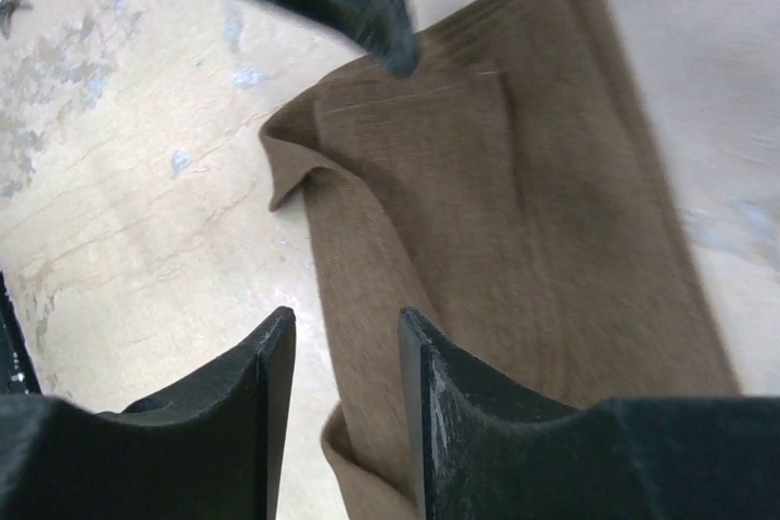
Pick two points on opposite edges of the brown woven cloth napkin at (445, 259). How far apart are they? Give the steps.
Actual size: about 15.9 cm
Edge pixels: (322, 302), (665, 183)
Size in the image = sqrt((665 - 322)^2 + (302 - 183)^2) = 363 px
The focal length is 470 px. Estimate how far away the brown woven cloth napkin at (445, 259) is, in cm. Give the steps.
Depth = focal length * actual size / size in the image = 470 * 15.9 / 363 = 20.6 cm
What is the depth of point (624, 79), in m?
0.20
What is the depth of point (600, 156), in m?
0.19
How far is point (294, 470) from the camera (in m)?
0.25
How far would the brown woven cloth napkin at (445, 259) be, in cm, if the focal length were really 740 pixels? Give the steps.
Depth = focal length * actual size / size in the image = 740 * 15.9 / 363 = 32.4 cm
